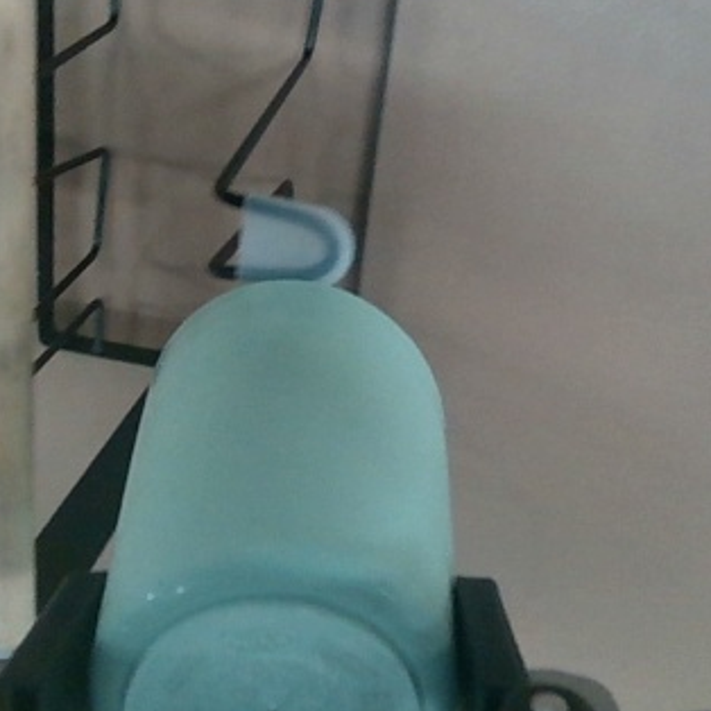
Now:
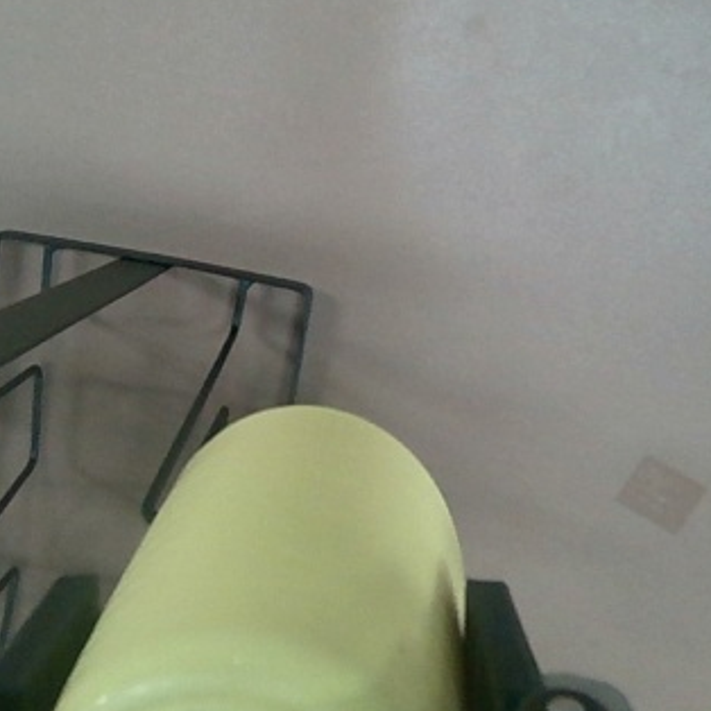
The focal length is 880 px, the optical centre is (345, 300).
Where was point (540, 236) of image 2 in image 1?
out of view
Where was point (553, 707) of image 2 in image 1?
on the gripper
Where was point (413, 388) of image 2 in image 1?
out of view
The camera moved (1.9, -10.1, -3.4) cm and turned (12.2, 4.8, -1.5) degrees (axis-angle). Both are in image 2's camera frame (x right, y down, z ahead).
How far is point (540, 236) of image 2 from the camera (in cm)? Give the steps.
Same point in image 1: out of view, so can't triangulate
Depth by eye ≈ 34.2 cm
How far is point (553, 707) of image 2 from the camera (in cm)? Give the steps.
Same point in image 1: it moves with the camera, so can't triangulate
Depth by eye ≈ 11.1 cm
